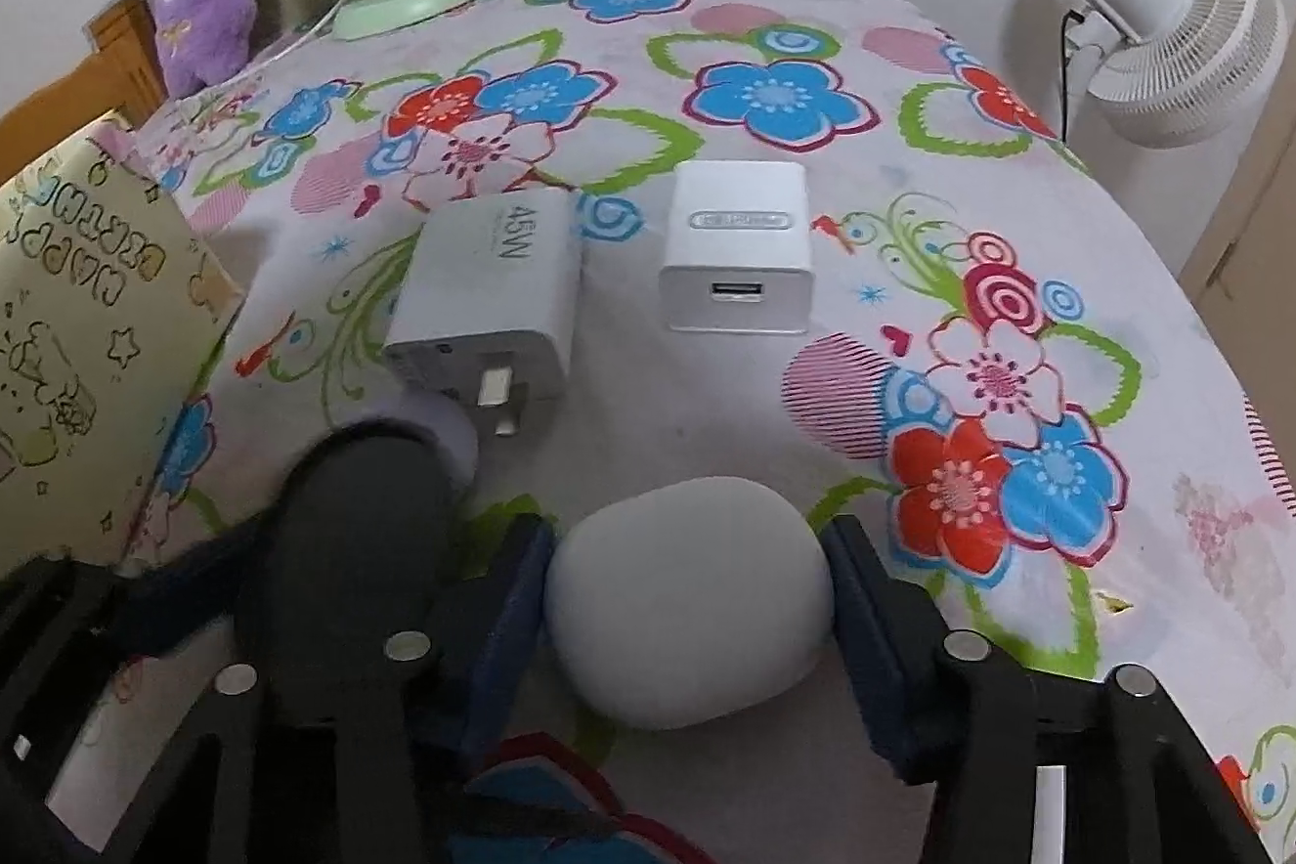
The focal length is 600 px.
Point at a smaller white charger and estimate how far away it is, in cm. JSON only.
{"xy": [736, 261], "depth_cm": 14.3}
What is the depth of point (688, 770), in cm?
9.8
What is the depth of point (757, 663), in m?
0.094
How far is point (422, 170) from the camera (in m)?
0.224
